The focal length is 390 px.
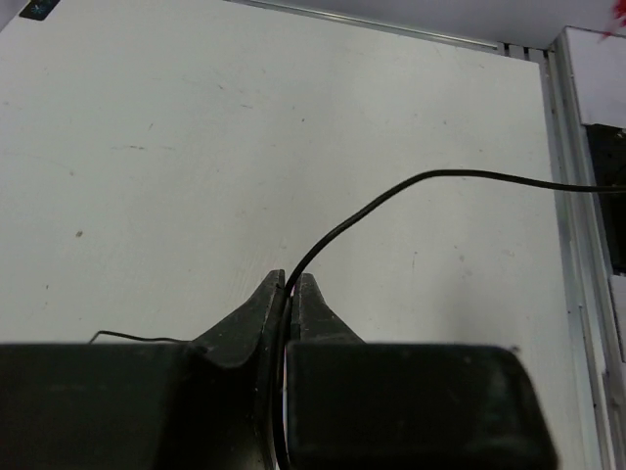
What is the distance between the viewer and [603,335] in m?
0.36

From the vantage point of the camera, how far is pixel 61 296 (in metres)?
0.34

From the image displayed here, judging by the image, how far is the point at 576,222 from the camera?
426mm

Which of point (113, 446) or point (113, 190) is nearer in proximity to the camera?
point (113, 446)

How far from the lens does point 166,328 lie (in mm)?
335

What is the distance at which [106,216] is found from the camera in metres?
0.38

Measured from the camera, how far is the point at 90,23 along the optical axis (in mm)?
495

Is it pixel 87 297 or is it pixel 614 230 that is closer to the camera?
pixel 87 297

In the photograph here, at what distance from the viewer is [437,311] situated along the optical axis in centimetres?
36.2

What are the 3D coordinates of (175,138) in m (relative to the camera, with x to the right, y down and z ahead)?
(-0.145, -0.111, 0.425)

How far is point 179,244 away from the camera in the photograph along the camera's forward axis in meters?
0.37

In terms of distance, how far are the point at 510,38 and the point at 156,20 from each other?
516 mm

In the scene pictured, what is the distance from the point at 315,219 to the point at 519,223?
22.3 centimetres

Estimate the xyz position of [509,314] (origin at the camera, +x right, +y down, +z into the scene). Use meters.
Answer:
(0.195, 0.073, 0.366)

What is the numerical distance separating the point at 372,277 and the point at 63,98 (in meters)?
0.40

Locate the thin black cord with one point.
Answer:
(391, 192)

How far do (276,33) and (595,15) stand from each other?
45.5 cm
